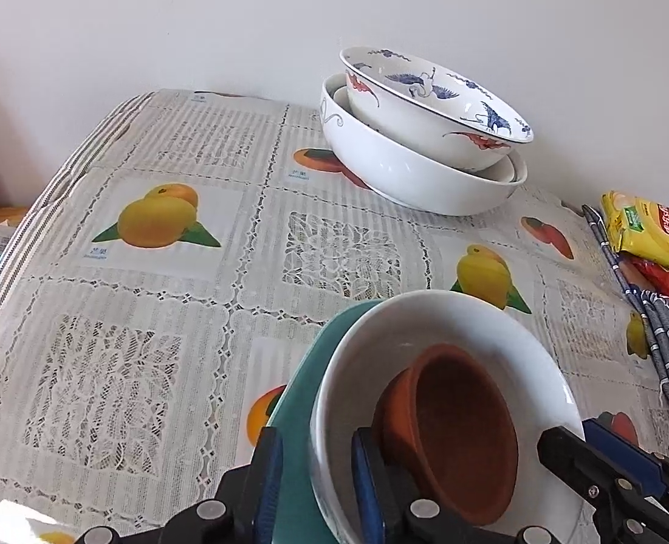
Prompt: Tell me how much more distant the point at (211, 39) is than the point at (577, 344).
A. 2 cm B. 13 cm C. 7 cm D. 4 cm
Response: C

Prompt: As seen in the photo, which lies farther from the camera: the teal plate @ (298, 506) or the white bowl @ (523, 347)?
A. the white bowl B. the teal plate
Response: A

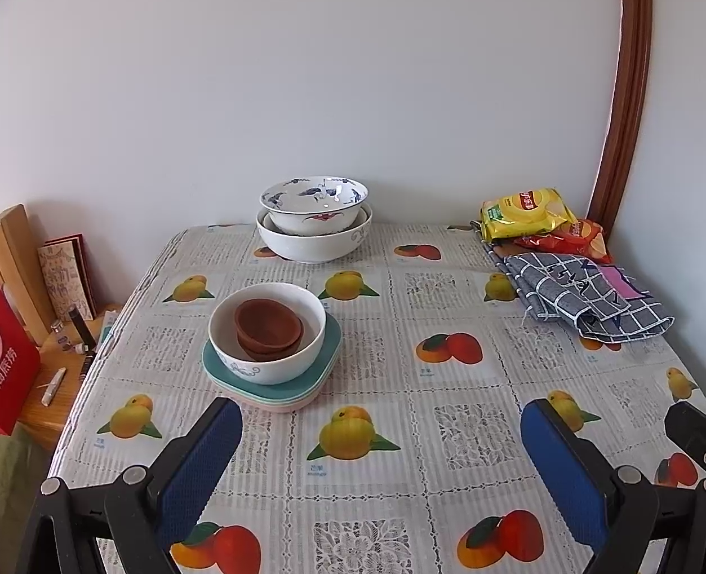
Prompt: Tell me how much more distant the point at (326, 375) is than the table @ (387, 476).
A. 11 cm B. 4 cm C. 6 cm D. 2 cm
Response: C

Prompt: As seen in the photo, which lies farther from the camera: the larger white bowl @ (314, 245) or the point at (174, 368)?
A. the point at (174, 368) B. the larger white bowl @ (314, 245)
Response: B

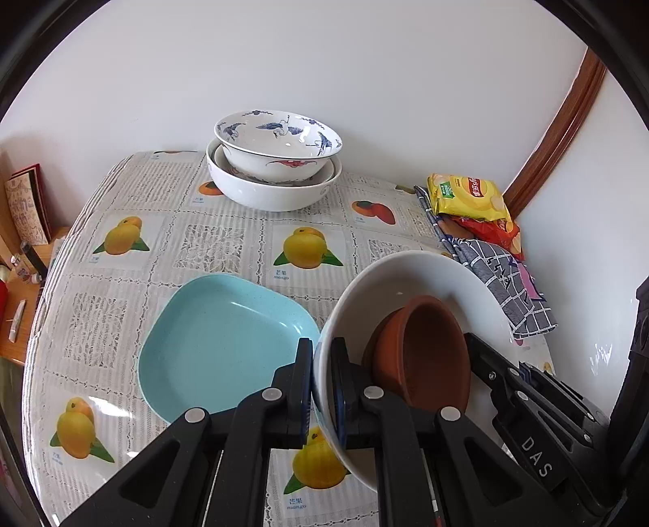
Prompt: Tell me how much more distant the point at (491, 151) is than the bench @ (211, 243).
A. 9 cm B. 36 cm C. 18 cm D. 72 cm
Response: C

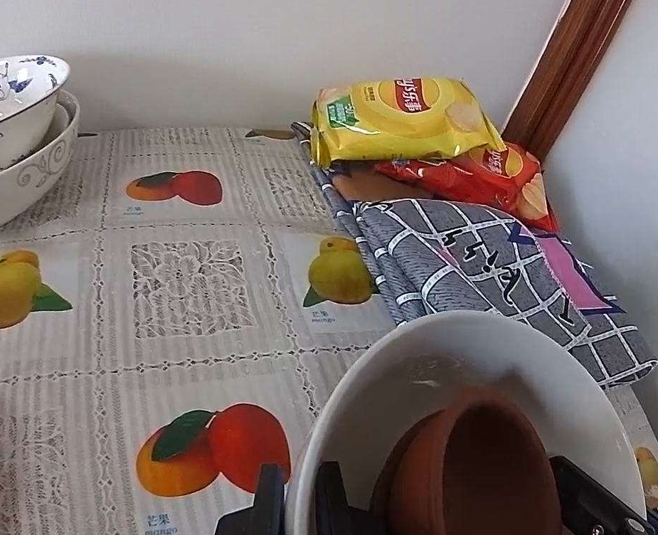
Prompt: Tell me how much more distant the yellow chip bag @ (398, 114) is than the fruit-print tablecloth @ (176, 281).
A. 37 cm B. 18 cm C. 26 cm D. 12 cm
Response: D

